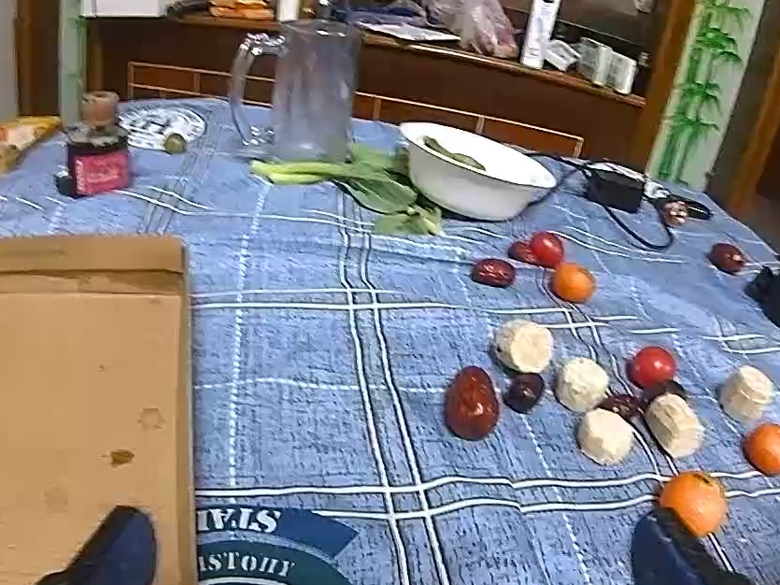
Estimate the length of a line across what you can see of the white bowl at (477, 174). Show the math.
Real size ≈ 12.9 cm
Edges: (403, 150), (537, 202)
Size in the image = √((537 - 403)² + (202 - 150)²) = 144 px
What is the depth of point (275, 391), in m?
0.290
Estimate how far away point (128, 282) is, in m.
0.329
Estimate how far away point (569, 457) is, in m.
0.291
